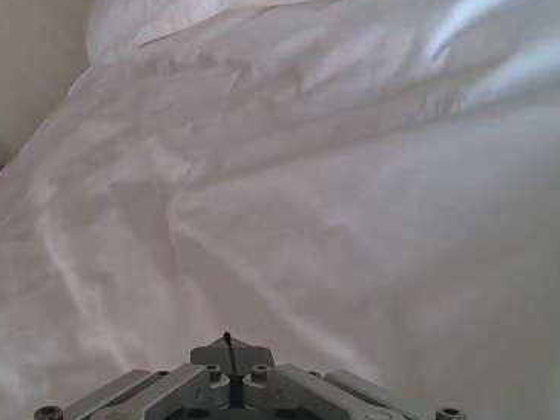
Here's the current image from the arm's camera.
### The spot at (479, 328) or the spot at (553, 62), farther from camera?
The spot at (553, 62) is the farther one.

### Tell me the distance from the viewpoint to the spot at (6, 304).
Around 62.4 cm.

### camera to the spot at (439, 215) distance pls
The spot at (439, 215) sits about 29.6 cm away.

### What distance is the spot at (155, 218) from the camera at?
It's 47.6 cm away.

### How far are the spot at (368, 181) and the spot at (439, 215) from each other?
About 5.9 cm, straight-line.

